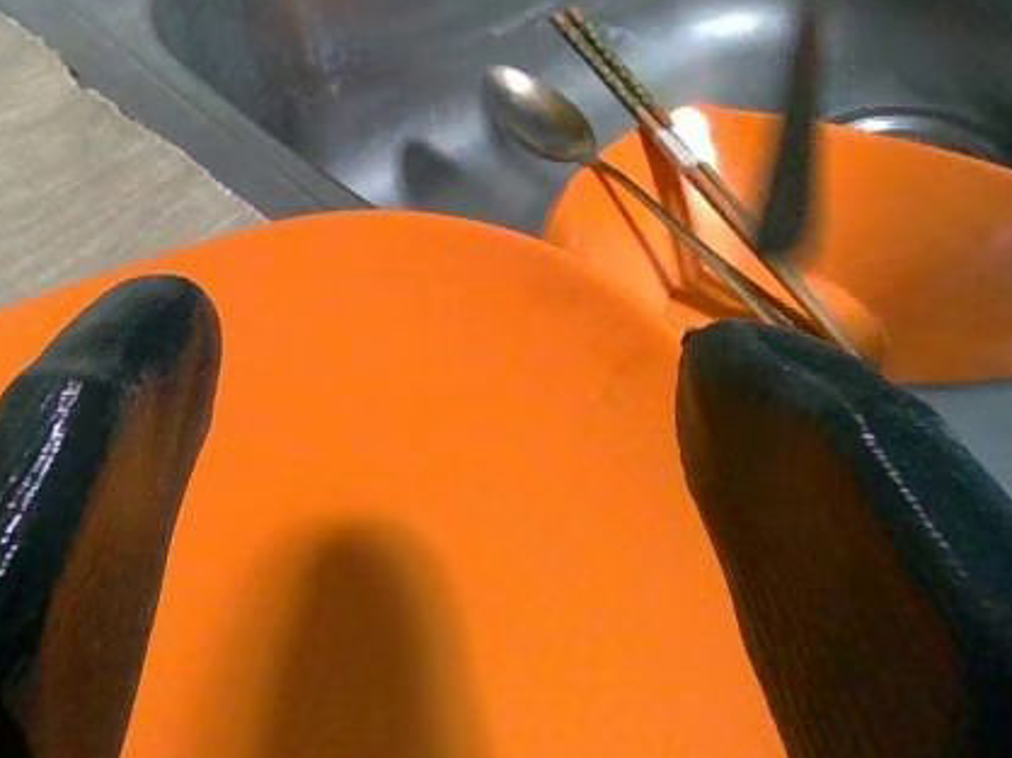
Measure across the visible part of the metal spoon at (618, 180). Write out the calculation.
Real size ≈ 17.7 cm
Edge pixels: (487, 75), (795, 322)
Apparent size = √((795 - 487)² + (322 - 75)²) = 395 px
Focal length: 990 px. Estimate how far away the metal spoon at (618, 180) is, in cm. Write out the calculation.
Distance from the camera = focal length × real size / apparent size = 990 × 17.7 / 395 = 44.4 cm
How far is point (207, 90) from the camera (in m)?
0.30
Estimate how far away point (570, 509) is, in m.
0.14
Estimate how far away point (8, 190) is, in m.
0.26
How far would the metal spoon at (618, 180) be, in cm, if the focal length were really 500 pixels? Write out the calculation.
Distance from the camera = focal length × real size / apparent size = 500 × 17.7 / 395 = 22.4 cm
